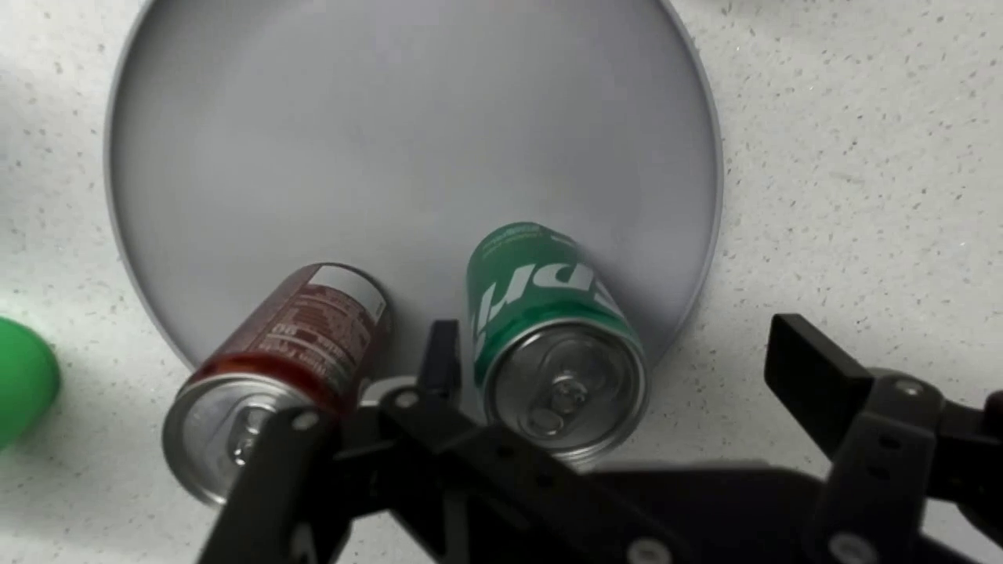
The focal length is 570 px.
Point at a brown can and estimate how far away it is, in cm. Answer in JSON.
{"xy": [294, 359], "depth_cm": 18.6}
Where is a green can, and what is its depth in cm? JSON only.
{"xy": [559, 357], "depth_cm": 17.6}
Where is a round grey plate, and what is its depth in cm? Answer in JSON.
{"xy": [342, 130], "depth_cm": 25.6}
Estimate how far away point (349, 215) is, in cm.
26.7
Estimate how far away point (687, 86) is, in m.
0.256
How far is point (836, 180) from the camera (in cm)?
27.7
